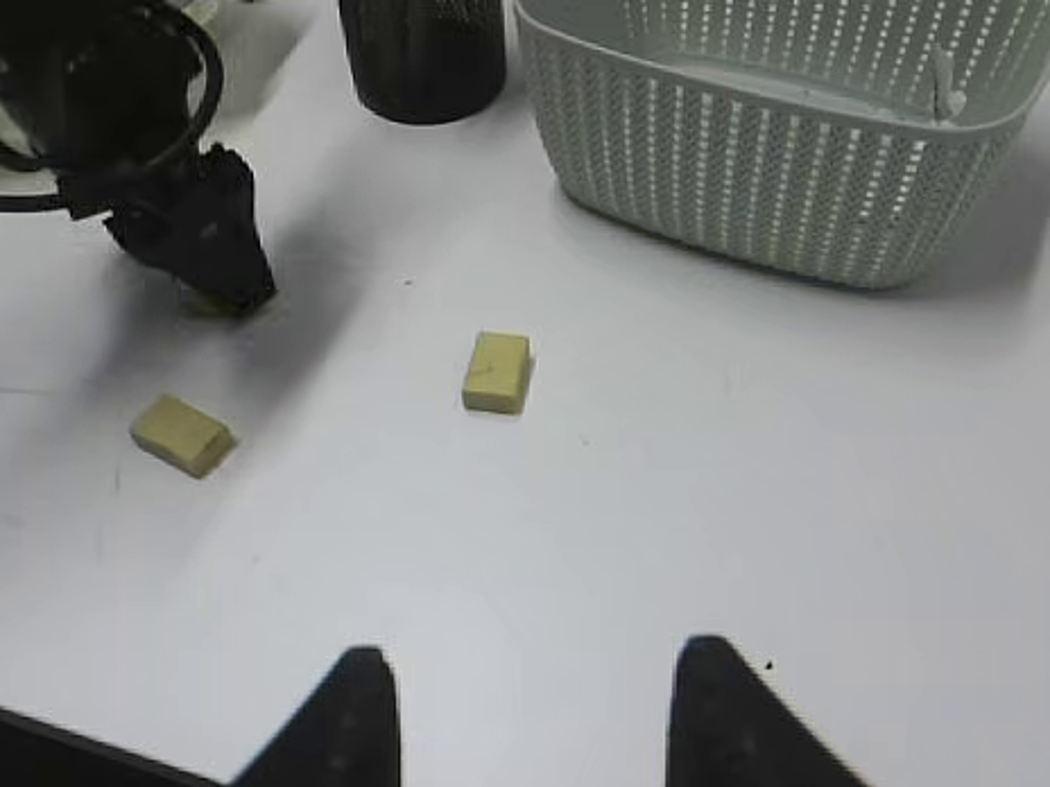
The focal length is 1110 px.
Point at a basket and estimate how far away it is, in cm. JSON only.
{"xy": [793, 136], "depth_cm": 39.4}
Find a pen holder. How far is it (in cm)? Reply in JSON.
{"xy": [422, 57], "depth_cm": 50.4}
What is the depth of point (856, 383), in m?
0.42
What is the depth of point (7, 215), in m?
0.50
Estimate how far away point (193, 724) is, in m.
0.35
